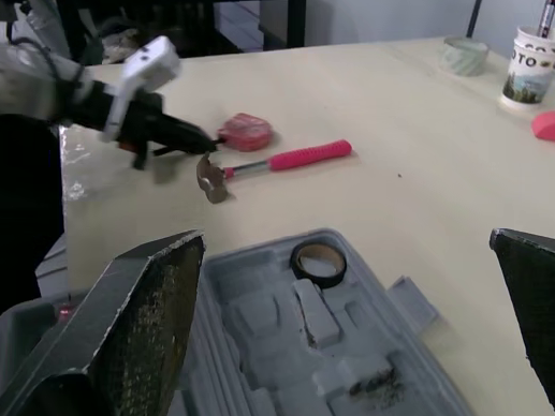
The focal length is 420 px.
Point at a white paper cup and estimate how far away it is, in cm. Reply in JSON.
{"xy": [534, 69], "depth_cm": 56.4}
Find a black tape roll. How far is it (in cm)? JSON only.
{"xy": [311, 250], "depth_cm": 33.5}
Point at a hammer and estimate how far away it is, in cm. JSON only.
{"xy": [212, 176], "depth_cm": 41.8}
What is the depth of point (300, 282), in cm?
30.9
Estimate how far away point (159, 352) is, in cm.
7.3
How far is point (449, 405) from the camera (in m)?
0.24
